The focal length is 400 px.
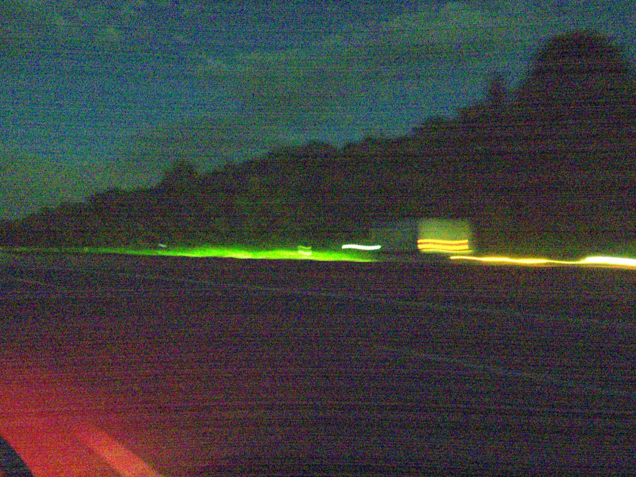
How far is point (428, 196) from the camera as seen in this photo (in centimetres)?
3265

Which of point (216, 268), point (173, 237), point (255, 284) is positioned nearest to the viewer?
point (255, 284)

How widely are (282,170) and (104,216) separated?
4070 centimetres

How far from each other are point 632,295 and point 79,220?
289 ft

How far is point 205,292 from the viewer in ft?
38.7

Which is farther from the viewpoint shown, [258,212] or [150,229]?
[150,229]

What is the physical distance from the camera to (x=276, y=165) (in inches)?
1717

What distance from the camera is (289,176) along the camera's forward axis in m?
42.0

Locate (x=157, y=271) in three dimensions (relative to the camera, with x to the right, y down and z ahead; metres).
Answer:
(-7.59, 1.49, 18.45)

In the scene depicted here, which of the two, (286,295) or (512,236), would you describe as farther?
(512,236)

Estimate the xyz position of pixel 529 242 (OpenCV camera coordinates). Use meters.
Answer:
(15.24, 0.25, 29.30)

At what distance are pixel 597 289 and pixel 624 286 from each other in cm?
43

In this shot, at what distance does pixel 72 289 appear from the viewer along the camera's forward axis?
12.9 meters

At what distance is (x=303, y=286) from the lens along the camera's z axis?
12.6 metres

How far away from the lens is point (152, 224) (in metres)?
61.2

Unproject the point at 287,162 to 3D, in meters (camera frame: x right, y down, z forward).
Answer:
(-3.33, -7.95, 42.60)

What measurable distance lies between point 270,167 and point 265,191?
9.55 feet

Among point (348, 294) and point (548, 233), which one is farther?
point (548, 233)

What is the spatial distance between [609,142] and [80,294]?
2866 cm

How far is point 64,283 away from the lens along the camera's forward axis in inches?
605

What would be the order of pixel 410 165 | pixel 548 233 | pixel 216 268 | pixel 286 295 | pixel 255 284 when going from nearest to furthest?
pixel 286 295
pixel 255 284
pixel 216 268
pixel 548 233
pixel 410 165

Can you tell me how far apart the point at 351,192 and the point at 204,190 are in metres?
22.0

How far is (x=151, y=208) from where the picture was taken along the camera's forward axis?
2301 inches
